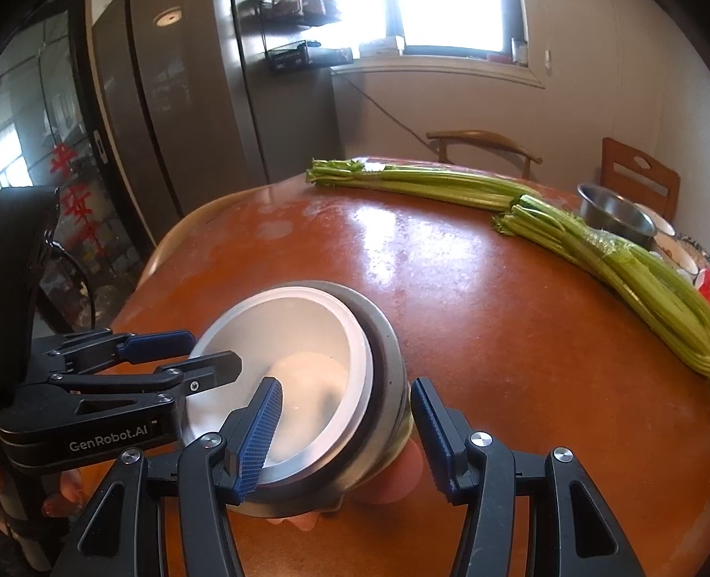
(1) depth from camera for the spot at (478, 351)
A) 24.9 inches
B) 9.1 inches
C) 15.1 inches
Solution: B) 9.1 inches
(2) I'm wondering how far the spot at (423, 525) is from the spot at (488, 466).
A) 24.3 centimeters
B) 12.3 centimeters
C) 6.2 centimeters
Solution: B) 12.3 centimeters
